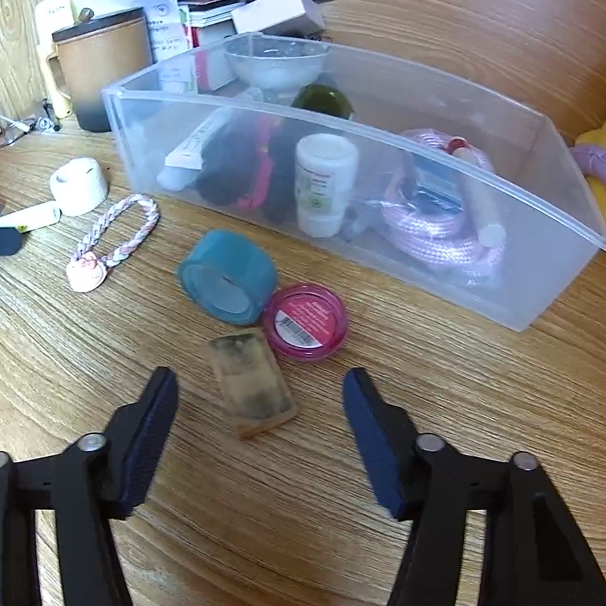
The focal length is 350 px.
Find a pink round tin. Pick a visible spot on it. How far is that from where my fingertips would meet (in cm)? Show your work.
Where the fingertips would meet: pixel (260, 386), depth: about 12.9 cm
Pink round tin: pixel (307, 322), depth: about 13.9 cm
Forward = object depth - fingertip depth = 13.9 - 12.9 = 1.0 cm
Right of the fingertips: about 1.9 cm
Down from the fingertips: about -2.4 cm
Distance = sqrt(forward^2 + right^2 + down^2) = sqrt(1.0^2 + 1.9^2 + (-2.4)^2) = 3.2 cm
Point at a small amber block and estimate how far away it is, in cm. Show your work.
Pixel: (254, 394)
Opposite edges: (221, 393), (279, 367)
Size in pixels = sqrt((279 - 221)^2 + (393 - 367)^2) = 64 px
True size: about 2.4 cm
Distance from the camera = focal length * true size / size in pixels = 350 * 2.4 / 64 = 13.1 cm
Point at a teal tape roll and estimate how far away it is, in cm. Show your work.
Pixel: (226, 277)
Opposite edges: (193, 247), (265, 305)
Size in pixels = sqrt((265 - 193)^2 + (305 - 247)^2) = 92 px
True size: about 3.6 cm
Distance from the camera = focal length * true size / size in pixels = 350 * 3.6 / 92 = 13.7 cm
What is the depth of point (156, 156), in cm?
17.9
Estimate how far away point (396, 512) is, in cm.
6.1
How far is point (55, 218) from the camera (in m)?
0.199
